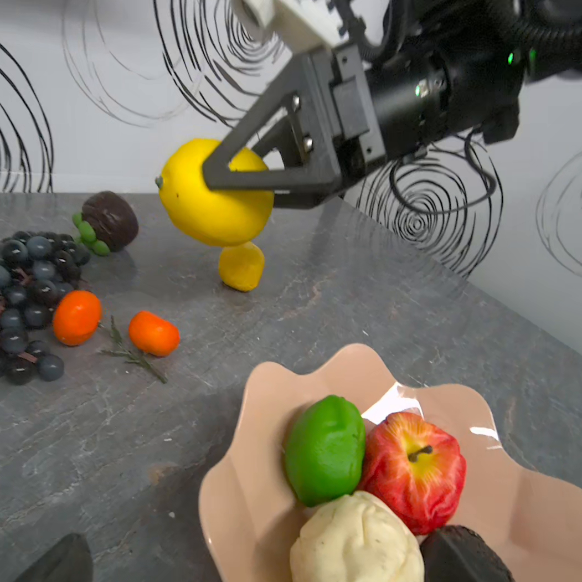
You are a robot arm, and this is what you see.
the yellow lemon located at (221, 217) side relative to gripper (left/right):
left
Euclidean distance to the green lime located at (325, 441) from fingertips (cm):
14
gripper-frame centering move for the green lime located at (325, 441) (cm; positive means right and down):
4, 7
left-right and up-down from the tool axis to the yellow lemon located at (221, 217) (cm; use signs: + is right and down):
-2, -5
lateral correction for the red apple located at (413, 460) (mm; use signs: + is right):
96
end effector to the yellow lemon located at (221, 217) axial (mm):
183
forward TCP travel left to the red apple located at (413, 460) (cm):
11
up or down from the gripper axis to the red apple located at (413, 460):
down
